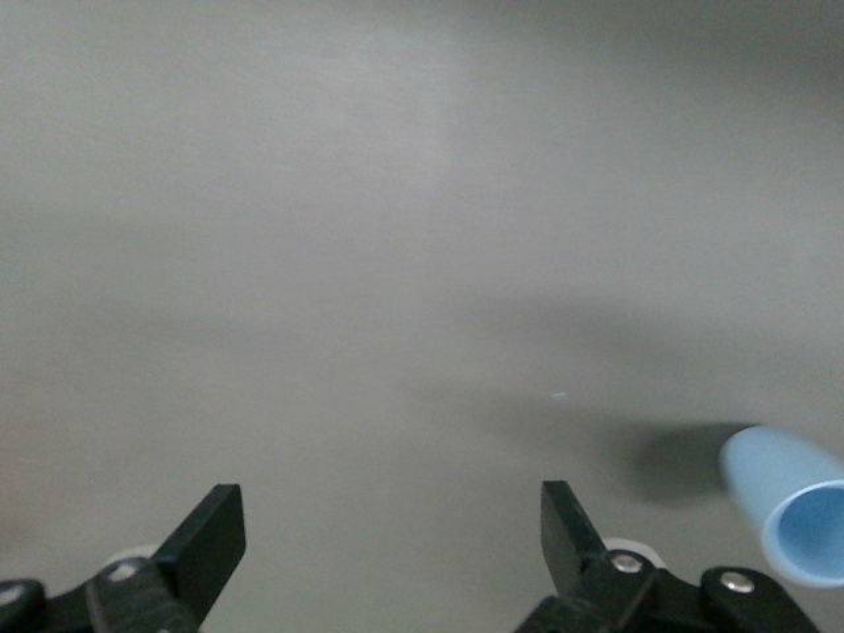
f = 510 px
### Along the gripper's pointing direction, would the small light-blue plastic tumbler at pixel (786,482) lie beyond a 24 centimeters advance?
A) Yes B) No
B

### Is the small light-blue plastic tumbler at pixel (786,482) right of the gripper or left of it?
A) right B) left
A

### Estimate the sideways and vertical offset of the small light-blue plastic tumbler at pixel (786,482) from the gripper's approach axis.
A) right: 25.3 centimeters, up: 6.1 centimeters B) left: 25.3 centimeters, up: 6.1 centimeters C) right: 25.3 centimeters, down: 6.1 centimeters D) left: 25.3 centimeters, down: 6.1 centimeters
C

